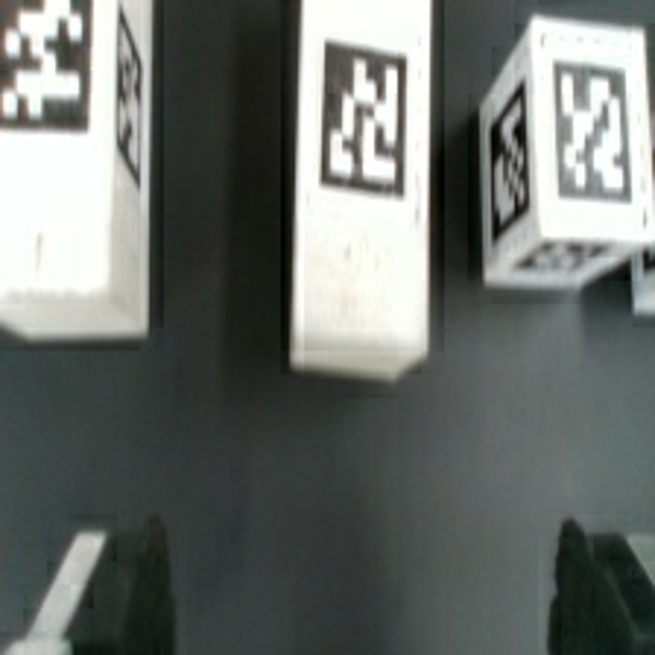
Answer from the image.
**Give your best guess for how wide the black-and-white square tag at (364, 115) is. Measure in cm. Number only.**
2

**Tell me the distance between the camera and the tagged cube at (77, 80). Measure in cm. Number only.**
10

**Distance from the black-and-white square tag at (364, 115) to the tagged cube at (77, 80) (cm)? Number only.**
6

